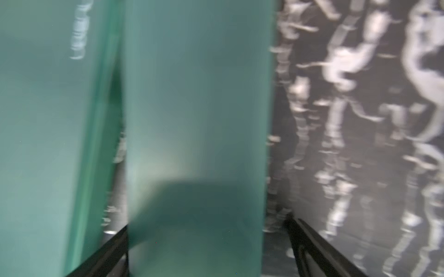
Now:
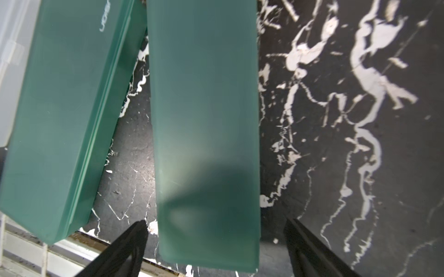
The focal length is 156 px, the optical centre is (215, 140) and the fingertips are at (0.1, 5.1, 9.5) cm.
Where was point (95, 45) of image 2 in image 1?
[72, 79]
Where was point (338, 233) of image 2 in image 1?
[403, 268]
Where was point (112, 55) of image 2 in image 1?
[98, 88]
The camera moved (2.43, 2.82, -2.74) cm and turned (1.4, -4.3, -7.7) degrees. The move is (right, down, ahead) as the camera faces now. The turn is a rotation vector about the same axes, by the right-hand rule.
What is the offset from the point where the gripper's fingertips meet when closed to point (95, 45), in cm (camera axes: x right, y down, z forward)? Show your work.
Same point in image 1: (72, 79)
Lens distortion: small, but non-square pixels can throw off triangulation
Depth ≈ 11.5 cm
Right of the camera ≈ -8.9 cm
Down from the camera ≈ -6.5 cm
Offset = (right, down, depth) - fingertips = (-8.9, -6.5, 11.5) - (0.1, 5.1, 9.5) = (-9.0, -11.6, 2.0) cm
Would the fingertips close on that exact spot? no
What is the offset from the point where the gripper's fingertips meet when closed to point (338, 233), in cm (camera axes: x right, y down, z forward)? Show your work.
Same point in image 1: (403, 268)
Lens distortion: small
Corrected for the turn = (403, 268) rotated by (-1.4, 4.3, 7.7) degrees = (417, 316)
Disparity in y = 316 - 233 = 83 px
Pixels from centre = 316 - 140 = 176 px
Depth = (focal length × move down - pixels from centre × move ahead) / disparity = (156 × 2.82 - 176 × (-2.74)) / 83 = (439.92 - (-482.24)) / 83 = 922.16 / 83 = 11.1 cm
Right of the camera ≈ 8.8 cm
Down from the camera ≈ 6.3 cm
Offset = (right, down, depth) - fingertips = (8.8, 6.3, 11.1) - (0.1, 5.1, 9.5) = (8.7, 1.2, 1.6) cm
Would the fingertips close on that exact spot? no
